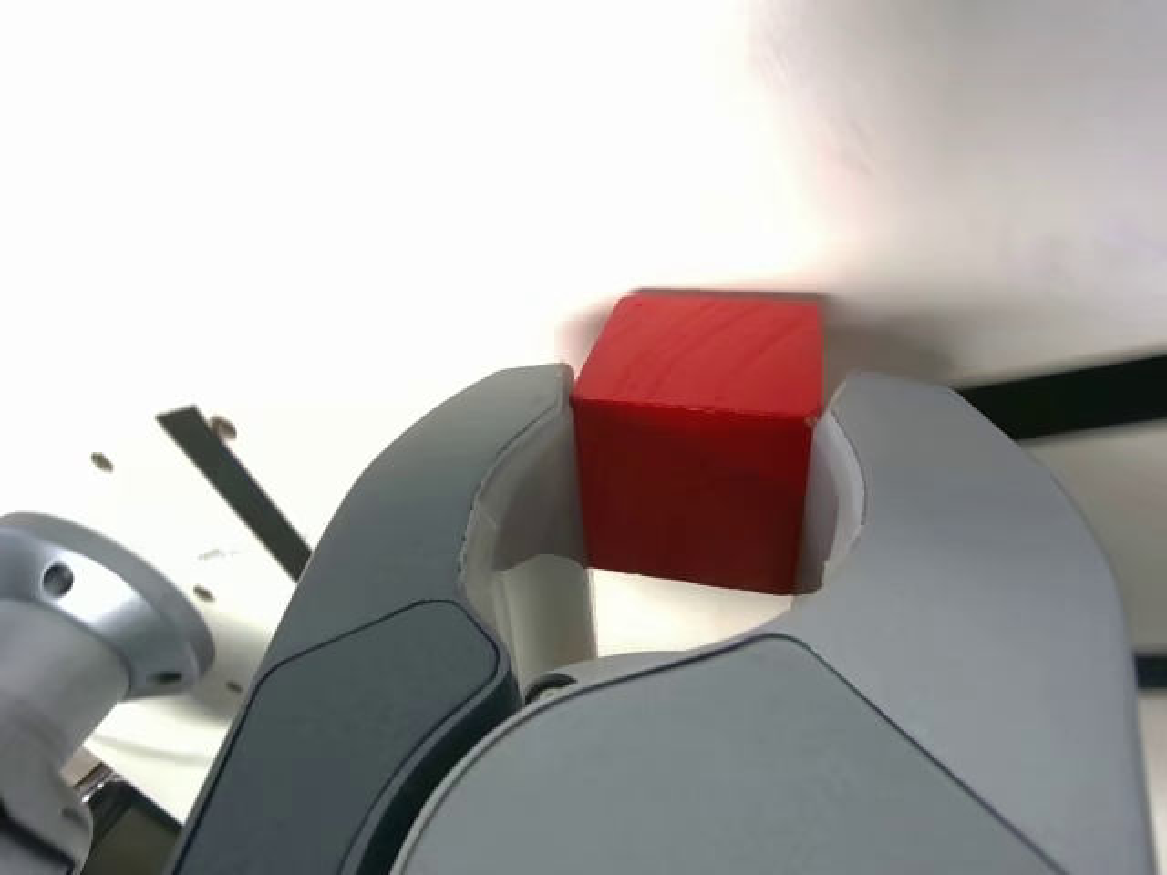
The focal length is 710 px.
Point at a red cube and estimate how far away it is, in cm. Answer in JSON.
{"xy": [699, 387], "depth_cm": 11.7}
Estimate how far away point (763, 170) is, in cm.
13.1
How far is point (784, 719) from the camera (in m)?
0.059
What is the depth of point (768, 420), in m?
0.110
